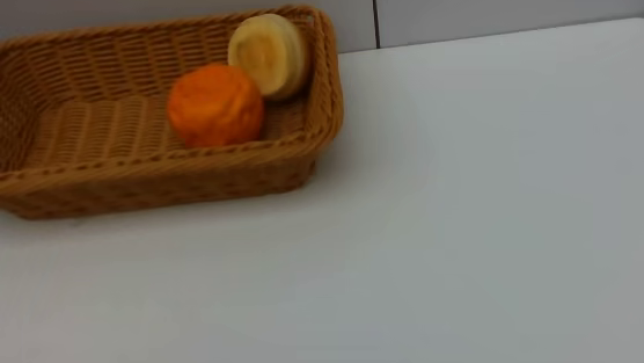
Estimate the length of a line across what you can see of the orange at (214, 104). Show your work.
Actual span: about 7.3 cm
Edge pixels: (167, 108), (262, 101)
Apparent span = sqrt((262 - 167)^2 + (108 - 101)^2) = 95 px
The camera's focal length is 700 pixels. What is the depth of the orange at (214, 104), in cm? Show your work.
Depth = focal length * actual span / apparent span = 700 * 7.3 / 95 = 53.8 cm
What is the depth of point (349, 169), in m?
0.563
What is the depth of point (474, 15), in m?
0.666
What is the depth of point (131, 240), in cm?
52.6
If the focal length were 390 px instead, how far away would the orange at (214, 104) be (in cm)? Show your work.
Depth = focal length * actual span / apparent span = 390 * 7.3 / 95 = 30.0 cm
